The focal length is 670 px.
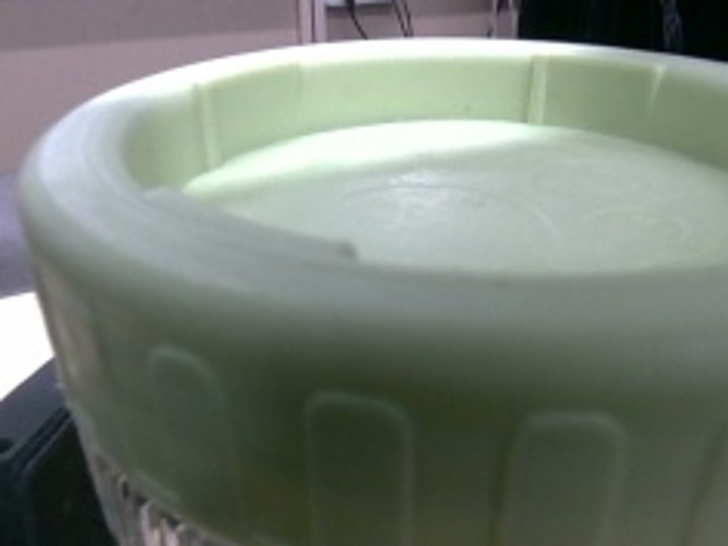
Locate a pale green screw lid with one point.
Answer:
(525, 310)

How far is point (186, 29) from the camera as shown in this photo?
4.616 feet

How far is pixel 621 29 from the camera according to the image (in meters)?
1.239

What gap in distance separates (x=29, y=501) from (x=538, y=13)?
1.382 m

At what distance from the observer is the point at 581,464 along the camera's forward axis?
40 millimetres

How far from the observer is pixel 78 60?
1.354 meters

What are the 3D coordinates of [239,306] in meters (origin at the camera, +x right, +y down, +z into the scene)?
(-0.008, 0.002, 0.043)

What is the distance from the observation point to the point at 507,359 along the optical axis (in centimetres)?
3.8

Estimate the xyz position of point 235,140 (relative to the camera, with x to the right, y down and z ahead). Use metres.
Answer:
(-0.017, -0.017, 0.090)

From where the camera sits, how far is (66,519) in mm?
74

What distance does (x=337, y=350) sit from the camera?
1.61 inches

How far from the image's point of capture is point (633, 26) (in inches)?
48.35
